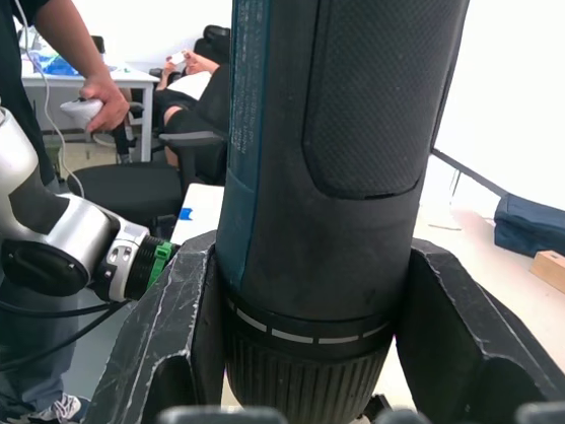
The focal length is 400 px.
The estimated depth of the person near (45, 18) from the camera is 69 cm.
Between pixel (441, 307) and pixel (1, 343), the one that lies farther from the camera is pixel (1, 343).
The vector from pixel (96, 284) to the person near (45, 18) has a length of 62 cm.
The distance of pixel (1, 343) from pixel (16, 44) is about 59 cm.
